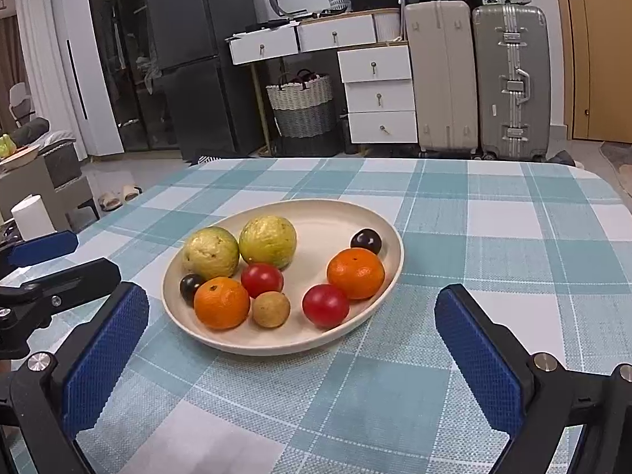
Thinking about their actual sizes, which is smaller, the brown round fruit at pixel (x=270, y=308) or the tangerine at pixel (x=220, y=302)? -> brown round fruit
Which way must the red tomato at pixel (x=324, y=305) move to reach the tangerine, left or right? -> left
In this image, would the tangerine be right or left of the cream plate at pixel (x=327, y=225)? -> left
From the cream plate at pixel (x=327, y=225), which vertical direction in the image leads to the tangerine? Say up or down. -> down
Which direction on screen, down or up, brings the cream plate at pixel (x=327, y=225) to the brown round fruit at pixel (x=270, y=308)? -> down
The brown round fruit at pixel (x=270, y=308) is fixed. To meet it, should the cream plate at pixel (x=327, y=225) go farther from the camera or closer to the camera? Reply with one of those two words. -> closer
depth check: moving the red tomato at pixel (x=324, y=305) to the cream plate at pixel (x=327, y=225), does it go closer to the camera or farther from it? -> farther
which way does the cream plate at pixel (x=327, y=225) move in the image to get to the red tomato at pixel (x=324, y=305), up or down? -> down
